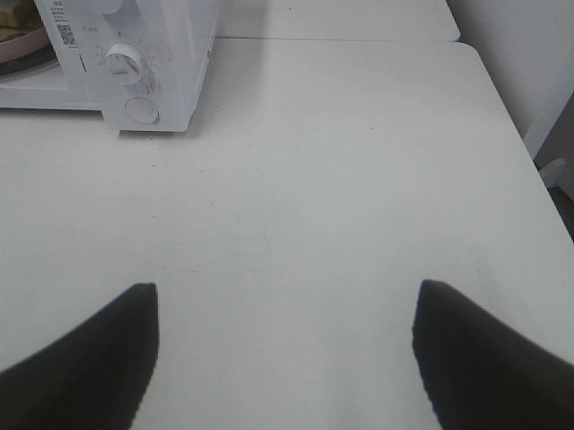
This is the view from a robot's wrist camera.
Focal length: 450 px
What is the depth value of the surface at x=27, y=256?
Looks like 42.1 cm.
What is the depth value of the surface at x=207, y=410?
Looks like 32.9 cm.
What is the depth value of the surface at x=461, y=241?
Looks like 43.5 cm.
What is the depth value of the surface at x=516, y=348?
Looks like 8.4 cm.
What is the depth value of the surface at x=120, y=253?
Looks like 42.3 cm.
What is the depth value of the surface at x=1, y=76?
Looks like 53.8 cm.
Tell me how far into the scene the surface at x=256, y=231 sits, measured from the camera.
Roughly 43.9 cm from the viewpoint.
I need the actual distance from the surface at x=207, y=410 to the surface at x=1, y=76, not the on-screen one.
My estimate is 46.1 cm.
